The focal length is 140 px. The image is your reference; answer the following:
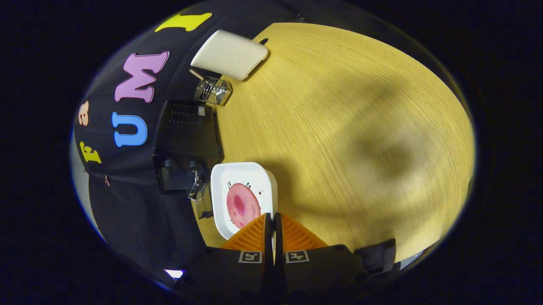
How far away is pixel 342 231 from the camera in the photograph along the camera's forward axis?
0.485 feet

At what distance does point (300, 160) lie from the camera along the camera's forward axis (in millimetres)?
206

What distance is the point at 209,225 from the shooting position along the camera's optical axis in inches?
19.93

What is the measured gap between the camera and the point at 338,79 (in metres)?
0.153

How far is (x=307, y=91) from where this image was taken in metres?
0.191

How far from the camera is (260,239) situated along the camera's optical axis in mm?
92

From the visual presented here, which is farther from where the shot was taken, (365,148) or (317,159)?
(317,159)

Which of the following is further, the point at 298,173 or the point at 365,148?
the point at 298,173

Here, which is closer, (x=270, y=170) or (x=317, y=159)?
(x=317, y=159)

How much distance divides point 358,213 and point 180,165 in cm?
38.7

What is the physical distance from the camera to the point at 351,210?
5.68 inches

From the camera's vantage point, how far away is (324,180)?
0.579 feet

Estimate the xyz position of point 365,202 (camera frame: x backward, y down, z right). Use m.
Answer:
(-0.133, 0.061, 0.108)

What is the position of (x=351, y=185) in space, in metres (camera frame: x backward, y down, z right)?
(-0.149, 0.038, 0.093)

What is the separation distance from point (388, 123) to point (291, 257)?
174 mm

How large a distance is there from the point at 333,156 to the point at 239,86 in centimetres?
34.1

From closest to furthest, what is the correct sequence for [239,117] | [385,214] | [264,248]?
[264,248] < [385,214] < [239,117]

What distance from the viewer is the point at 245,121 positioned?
308mm

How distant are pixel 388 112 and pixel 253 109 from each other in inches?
10.22

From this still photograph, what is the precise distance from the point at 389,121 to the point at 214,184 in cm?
29.8

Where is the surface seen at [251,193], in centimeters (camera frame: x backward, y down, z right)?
(-19.2, 5.8, -3.4)

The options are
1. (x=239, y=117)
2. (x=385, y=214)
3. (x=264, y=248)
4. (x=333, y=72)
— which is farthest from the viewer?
(x=239, y=117)

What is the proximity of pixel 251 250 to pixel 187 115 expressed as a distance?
0.444m
